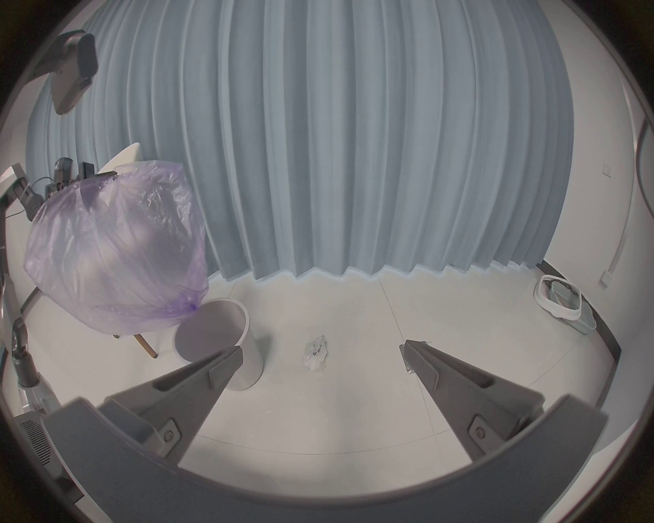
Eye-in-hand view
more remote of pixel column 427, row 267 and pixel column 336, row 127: pixel column 427, row 267
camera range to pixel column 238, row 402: 42.5 cm
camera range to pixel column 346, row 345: 61.1 cm
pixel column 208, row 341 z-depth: 49.6 cm
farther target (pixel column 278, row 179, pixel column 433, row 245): pixel column 433, row 245
